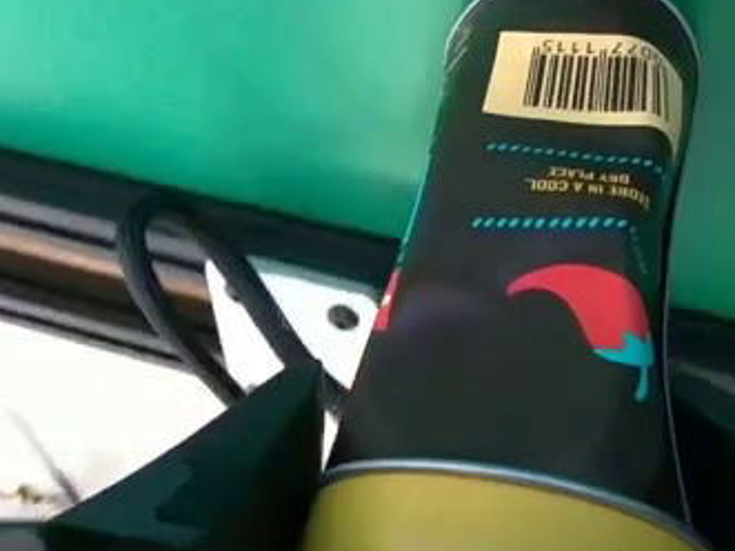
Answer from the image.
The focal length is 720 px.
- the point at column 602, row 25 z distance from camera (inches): 4.5
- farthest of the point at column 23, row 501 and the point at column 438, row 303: point at column 23, row 501
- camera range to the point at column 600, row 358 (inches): 3.2
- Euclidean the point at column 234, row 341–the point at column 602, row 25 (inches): 5.8
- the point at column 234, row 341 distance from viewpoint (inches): 8.7
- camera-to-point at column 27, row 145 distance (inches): 8.7
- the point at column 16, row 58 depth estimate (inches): 7.7
